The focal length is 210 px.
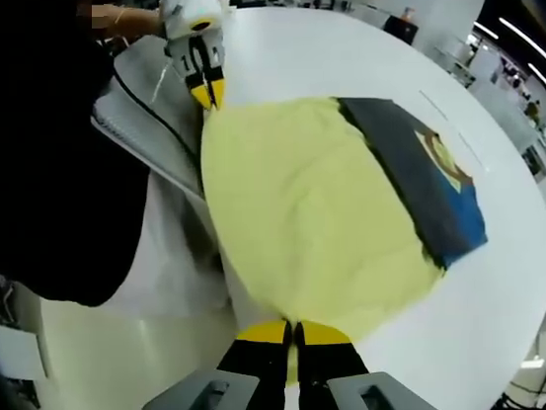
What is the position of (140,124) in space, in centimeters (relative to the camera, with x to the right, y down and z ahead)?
(-13.4, -8.3, 17.0)

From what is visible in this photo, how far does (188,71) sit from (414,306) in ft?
1.34

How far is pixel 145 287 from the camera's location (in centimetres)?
19.9

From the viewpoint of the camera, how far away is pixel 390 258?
19.7 cm

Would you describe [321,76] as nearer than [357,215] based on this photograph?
No

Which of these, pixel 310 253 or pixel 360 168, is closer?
pixel 310 253

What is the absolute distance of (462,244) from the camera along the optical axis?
202 millimetres

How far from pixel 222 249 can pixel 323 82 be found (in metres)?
0.38

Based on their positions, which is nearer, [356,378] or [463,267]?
[356,378]

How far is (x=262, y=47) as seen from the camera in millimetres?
482

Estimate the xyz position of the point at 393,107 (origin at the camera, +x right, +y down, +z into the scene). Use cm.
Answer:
(23.7, -20.6, 34.2)

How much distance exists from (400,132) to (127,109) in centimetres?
39.2

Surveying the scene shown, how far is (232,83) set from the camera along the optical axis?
36.2cm

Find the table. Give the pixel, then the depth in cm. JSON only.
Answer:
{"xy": [337, 48], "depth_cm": 51.9}

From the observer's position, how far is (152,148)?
0.18 meters

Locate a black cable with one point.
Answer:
[154, 118]

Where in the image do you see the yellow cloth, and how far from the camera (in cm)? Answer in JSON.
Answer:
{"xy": [307, 216], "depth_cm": 21.3}

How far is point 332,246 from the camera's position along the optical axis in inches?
7.87

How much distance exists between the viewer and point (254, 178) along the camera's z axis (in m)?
0.24

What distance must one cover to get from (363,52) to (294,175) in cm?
64.1
